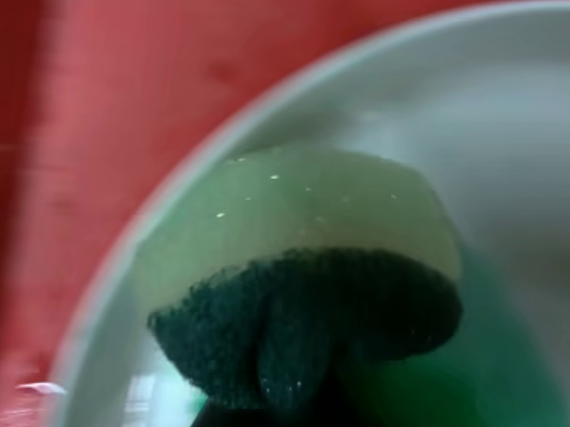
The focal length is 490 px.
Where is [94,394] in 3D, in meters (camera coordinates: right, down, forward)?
(-0.038, 0.036, 0.098)

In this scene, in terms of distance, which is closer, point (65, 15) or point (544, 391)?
point (65, 15)

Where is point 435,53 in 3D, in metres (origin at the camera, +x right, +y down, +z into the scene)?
(0.028, -0.030, 0.091)

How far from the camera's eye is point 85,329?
9.3 centimetres

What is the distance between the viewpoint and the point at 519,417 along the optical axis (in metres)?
0.113

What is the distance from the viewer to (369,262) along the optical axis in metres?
0.091

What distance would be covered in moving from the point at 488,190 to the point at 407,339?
1.44 inches

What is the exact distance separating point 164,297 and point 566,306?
0.290ft

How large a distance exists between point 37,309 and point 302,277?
5.5 centimetres

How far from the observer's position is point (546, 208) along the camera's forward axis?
0.106 m

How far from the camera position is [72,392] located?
0.316 feet

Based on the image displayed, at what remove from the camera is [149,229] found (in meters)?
0.091

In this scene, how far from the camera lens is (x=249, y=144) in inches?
3.58

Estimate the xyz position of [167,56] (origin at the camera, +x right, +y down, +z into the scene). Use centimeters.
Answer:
(-2.3, -3.0, 9.4)

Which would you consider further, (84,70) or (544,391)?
(544,391)

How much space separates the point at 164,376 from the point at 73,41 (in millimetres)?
68

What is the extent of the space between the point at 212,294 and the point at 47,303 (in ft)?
0.122

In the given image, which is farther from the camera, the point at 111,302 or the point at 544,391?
the point at 544,391

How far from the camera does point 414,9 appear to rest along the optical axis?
0.323 feet

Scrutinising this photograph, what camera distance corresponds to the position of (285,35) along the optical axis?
97 millimetres

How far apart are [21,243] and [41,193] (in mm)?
11
